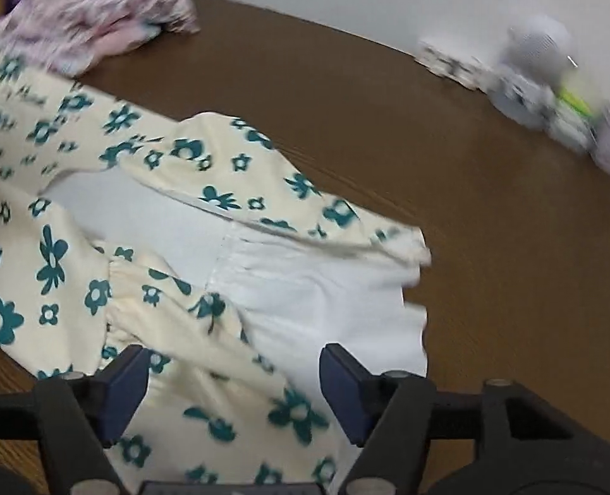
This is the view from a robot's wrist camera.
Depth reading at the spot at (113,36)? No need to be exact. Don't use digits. Forty-five centimetres.
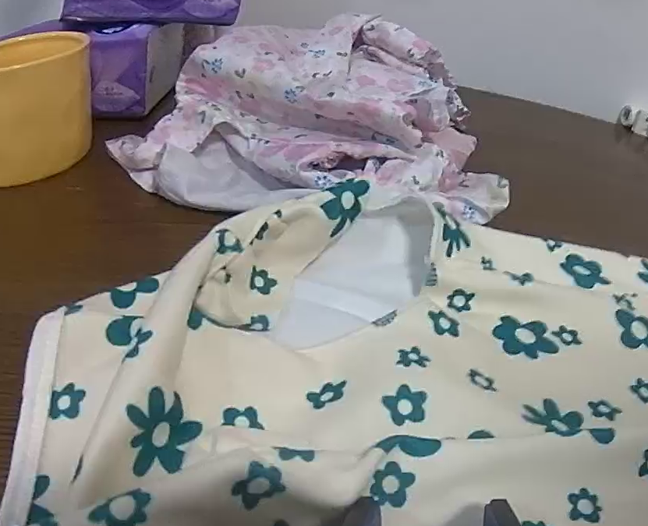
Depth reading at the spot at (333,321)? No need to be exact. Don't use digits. Twenty-four centimetres.
